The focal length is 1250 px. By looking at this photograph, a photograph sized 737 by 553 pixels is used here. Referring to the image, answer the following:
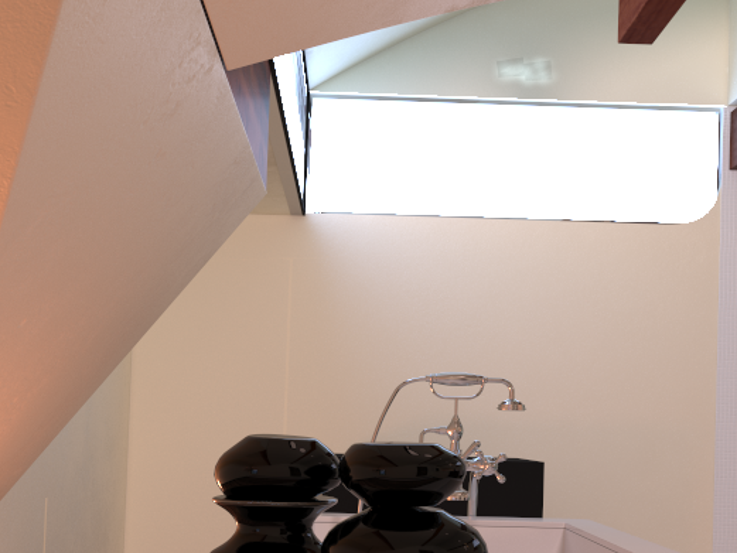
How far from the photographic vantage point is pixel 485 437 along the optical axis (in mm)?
5989

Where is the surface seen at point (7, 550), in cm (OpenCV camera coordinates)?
(-113, 86, 389)

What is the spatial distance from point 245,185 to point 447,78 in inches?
121

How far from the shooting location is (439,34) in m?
6.30

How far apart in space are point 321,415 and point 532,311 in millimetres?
1136

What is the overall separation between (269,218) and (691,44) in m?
2.25

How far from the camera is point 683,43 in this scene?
6.31 metres

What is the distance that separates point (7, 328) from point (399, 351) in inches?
146

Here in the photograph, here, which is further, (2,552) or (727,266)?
(727,266)

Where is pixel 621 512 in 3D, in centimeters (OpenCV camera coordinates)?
(122, 114, 596)

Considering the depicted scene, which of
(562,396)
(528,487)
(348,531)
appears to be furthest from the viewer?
(562,396)

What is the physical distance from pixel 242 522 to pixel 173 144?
1443mm

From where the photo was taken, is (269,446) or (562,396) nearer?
(269,446)

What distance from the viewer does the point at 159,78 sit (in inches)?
85.6

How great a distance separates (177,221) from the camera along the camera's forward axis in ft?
9.80

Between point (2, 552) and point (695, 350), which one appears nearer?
point (2, 552)

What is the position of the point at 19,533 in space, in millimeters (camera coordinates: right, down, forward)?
(-1133, 834, 4023)

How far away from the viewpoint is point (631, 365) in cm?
605

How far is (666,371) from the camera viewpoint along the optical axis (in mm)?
6046

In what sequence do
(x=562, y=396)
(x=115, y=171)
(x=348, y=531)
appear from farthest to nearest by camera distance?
1. (x=562, y=396)
2. (x=115, y=171)
3. (x=348, y=531)

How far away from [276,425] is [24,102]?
4.30 m

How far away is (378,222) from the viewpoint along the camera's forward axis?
6.13 m

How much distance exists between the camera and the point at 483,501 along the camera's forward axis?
485cm
